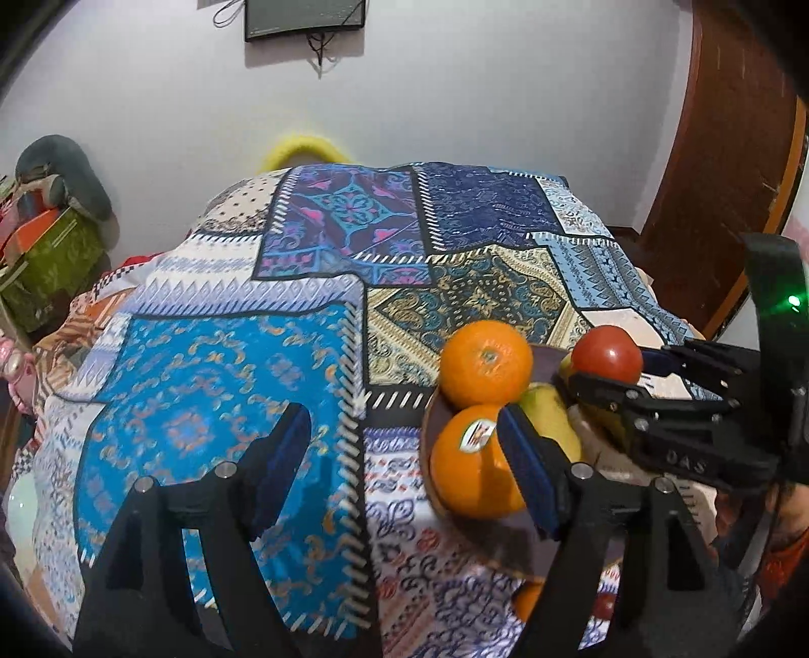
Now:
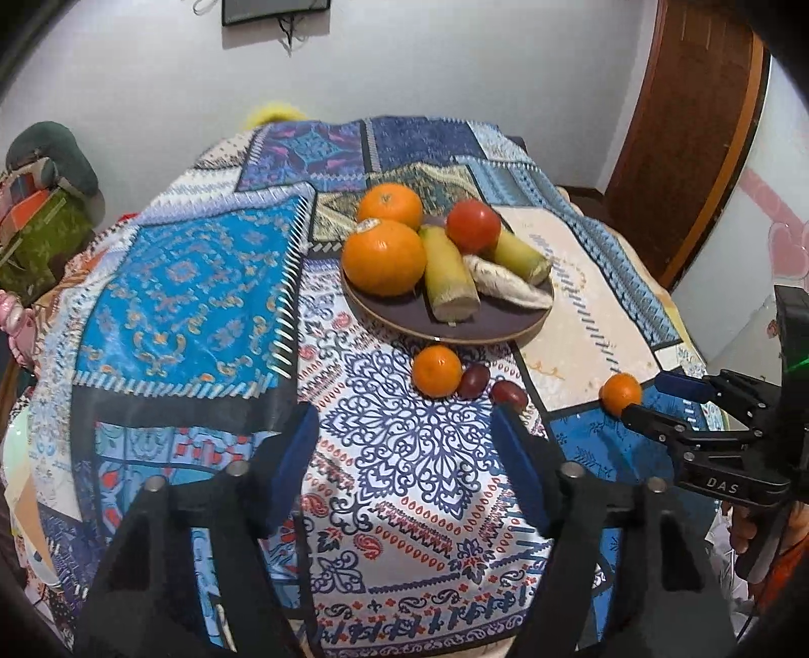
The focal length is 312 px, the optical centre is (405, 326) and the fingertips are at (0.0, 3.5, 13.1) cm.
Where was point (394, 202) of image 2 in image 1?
[500, 363]
